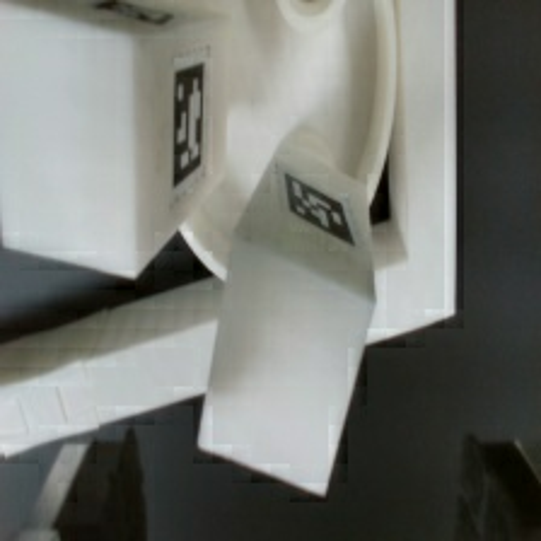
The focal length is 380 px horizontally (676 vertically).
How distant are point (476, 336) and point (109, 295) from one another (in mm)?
200

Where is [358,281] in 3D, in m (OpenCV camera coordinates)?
(0.021, 0.002, 0.095)

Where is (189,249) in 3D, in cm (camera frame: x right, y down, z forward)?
(-4.4, -0.5, 19.6)

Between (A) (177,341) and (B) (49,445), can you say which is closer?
(A) (177,341)

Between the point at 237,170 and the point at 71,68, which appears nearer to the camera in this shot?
the point at 71,68

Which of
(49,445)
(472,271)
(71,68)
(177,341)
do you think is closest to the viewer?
(71,68)

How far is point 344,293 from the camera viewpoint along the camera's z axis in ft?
0.298

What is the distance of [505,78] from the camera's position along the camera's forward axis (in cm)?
18.0

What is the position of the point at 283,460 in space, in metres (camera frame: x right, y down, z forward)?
(0.002, 0.029, 0.101)

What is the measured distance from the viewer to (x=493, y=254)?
0.201 m

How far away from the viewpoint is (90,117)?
94 mm

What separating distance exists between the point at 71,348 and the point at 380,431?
171 millimetres

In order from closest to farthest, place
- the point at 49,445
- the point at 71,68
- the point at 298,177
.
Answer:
the point at 71,68
the point at 298,177
the point at 49,445

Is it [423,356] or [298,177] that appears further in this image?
[423,356]

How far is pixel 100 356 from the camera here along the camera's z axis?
7.22 inches

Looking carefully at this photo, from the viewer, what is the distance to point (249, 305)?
0.091 meters

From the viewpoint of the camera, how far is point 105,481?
0.072m

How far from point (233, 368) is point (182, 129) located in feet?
0.165

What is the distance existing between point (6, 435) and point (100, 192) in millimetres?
141

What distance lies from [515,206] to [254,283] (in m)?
0.166

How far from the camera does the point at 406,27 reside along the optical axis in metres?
0.147

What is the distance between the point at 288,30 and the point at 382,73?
0.138ft

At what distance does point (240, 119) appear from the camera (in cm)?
17.7
